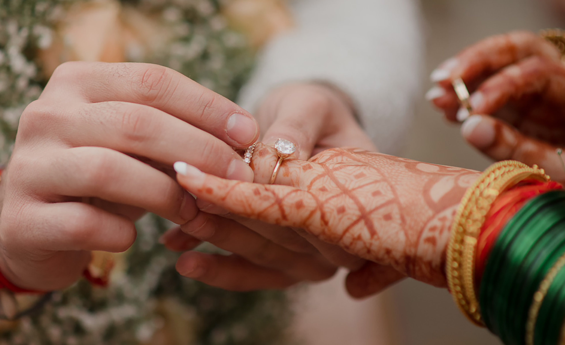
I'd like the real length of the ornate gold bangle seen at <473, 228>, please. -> The estimate for the length of the ornate gold bangle seen at <473, 228> is 58 mm.
